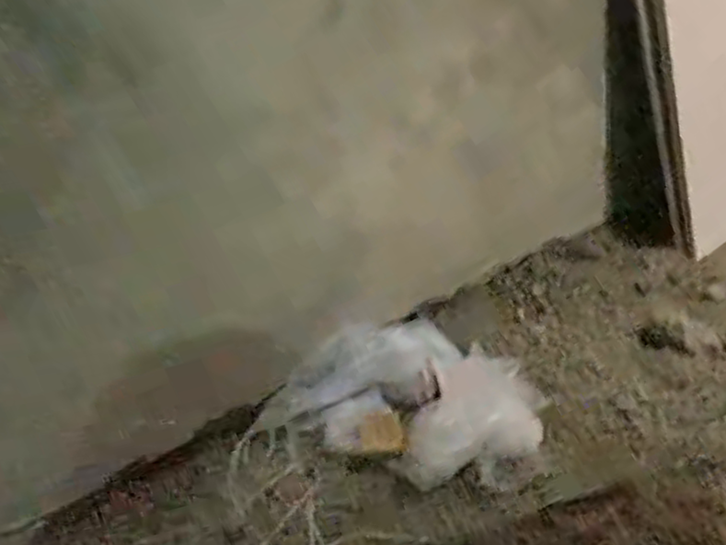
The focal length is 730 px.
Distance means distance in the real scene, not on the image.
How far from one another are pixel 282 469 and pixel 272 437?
3.5 cm

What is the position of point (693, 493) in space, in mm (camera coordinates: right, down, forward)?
(271, 182, 599)

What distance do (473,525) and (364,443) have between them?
12.8 cm

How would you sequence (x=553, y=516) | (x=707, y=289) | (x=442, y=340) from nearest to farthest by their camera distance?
(x=553, y=516)
(x=442, y=340)
(x=707, y=289)

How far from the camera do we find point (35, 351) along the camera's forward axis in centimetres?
66.3

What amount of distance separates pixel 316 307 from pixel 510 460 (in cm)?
26.6

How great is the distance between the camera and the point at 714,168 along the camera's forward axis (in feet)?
4.407

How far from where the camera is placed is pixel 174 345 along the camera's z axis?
72.5cm

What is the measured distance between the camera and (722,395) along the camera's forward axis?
691 millimetres

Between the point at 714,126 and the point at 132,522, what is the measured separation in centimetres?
117.8

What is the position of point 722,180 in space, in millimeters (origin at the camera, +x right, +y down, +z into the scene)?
(668, -170, 1354)

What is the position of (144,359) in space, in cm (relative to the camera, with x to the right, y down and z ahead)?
(-21.5, 8.6, 71.8)

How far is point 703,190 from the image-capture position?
4.416ft

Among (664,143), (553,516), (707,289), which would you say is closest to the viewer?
(553,516)

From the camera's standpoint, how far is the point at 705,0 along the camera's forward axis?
1.247 meters

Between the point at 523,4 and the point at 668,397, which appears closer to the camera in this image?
the point at 668,397

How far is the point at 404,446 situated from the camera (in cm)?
66.4

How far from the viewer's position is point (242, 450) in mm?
706

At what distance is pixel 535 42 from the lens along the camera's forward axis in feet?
2.841

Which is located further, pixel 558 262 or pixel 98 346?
pixel 558 262

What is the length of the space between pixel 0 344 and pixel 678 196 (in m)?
0.814

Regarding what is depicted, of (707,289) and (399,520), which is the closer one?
(399,520)

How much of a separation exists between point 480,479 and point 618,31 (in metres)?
0.562
